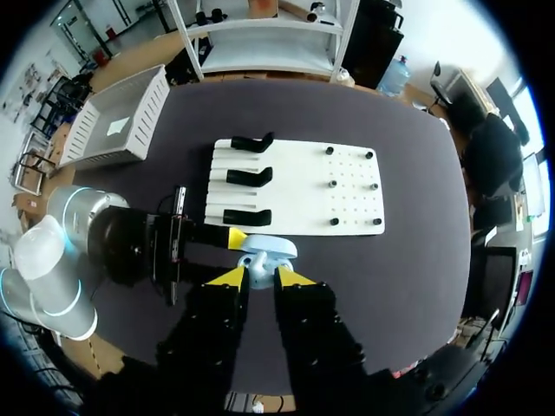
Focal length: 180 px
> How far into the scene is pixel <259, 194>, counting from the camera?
Approximately 11.1 in.
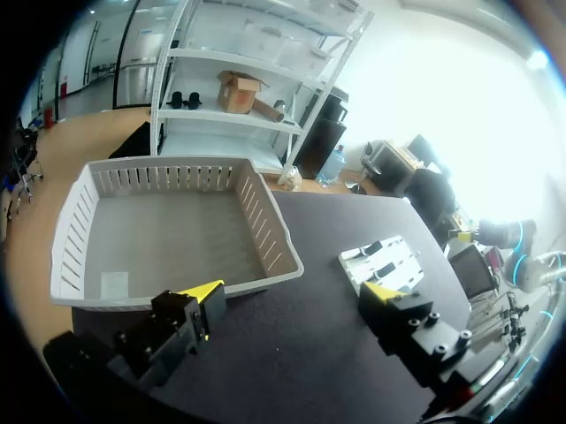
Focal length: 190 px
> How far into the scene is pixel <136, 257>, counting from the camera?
Approximately 8.1 in.
